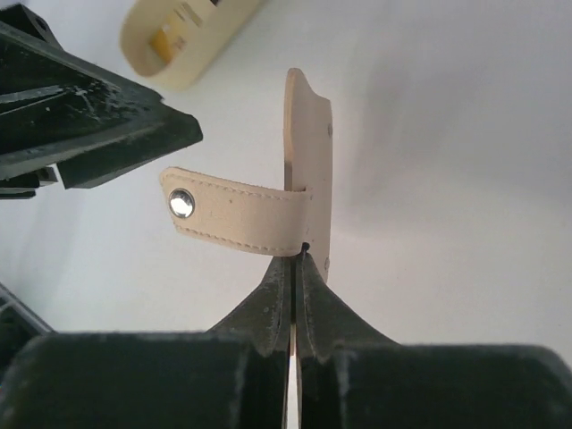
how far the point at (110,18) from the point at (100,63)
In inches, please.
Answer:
roughly 2.4 inches
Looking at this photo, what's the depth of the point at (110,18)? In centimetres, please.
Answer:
roughly 49.8 centimetres
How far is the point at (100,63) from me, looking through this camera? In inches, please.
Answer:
roughly 19.5 inches
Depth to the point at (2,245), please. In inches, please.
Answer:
roughly 21.8 inches
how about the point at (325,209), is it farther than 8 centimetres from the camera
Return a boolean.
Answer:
true
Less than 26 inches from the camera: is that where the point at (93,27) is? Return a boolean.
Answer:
true
